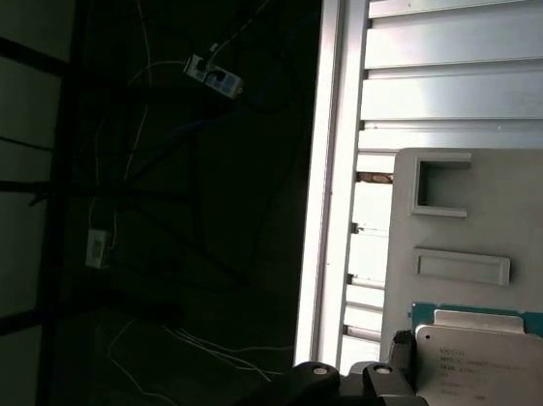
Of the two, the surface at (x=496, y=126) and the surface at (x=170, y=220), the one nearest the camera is the surface at (x=496, y=126).
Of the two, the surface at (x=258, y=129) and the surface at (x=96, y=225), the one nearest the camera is the surface at (x=258, y=129).
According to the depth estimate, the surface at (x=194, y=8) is 1.121 meters from the camera.
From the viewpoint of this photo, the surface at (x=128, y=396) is 1.139 meters away.
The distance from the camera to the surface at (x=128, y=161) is 1.184 meters.
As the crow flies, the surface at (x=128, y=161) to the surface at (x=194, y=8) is 0.502 meters.
